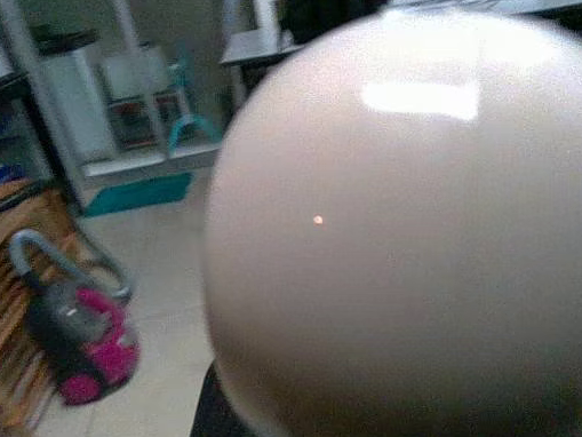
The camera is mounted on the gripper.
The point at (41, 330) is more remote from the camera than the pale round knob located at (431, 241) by 0.972 metres.
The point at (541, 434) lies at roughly 0.067 metres from the camera.
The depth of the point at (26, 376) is 1.087 metres.
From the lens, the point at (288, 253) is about 0.067 metres away.
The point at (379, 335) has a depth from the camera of 0.062 metres.
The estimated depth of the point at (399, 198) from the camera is 0.061 metres.
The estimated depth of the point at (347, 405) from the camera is 0.067 metres.
